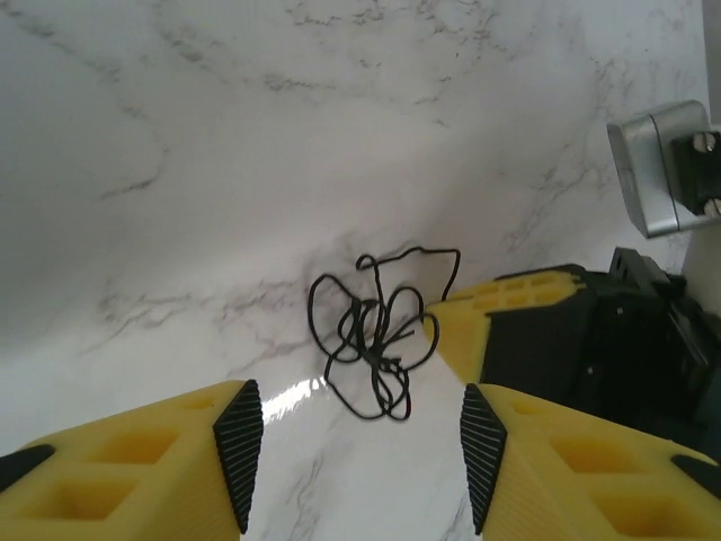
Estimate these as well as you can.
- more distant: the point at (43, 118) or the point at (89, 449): The point at (43, 118).
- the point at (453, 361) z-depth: 7.2 inches.
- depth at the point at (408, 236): 8.0 inches.
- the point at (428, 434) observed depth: 8.5 inches.
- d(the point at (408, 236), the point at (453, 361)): 2.3 inches.
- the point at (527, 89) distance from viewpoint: 10.0 inches.
